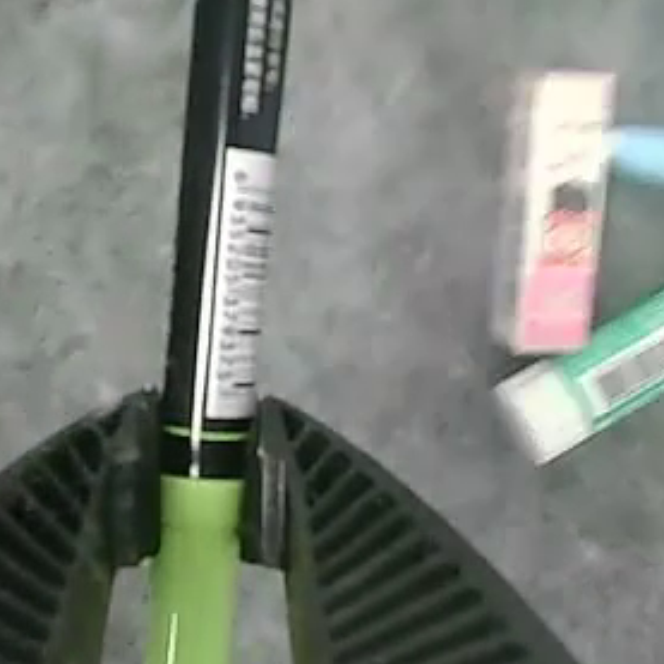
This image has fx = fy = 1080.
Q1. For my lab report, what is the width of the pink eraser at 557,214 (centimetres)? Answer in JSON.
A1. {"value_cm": 2.0}

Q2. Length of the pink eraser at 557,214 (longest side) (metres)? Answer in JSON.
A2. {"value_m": 0.060}

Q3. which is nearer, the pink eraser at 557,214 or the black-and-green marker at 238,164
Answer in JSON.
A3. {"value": "black-and-green marker"}

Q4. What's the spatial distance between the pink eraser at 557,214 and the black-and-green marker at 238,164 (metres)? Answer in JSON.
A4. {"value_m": 0.120}

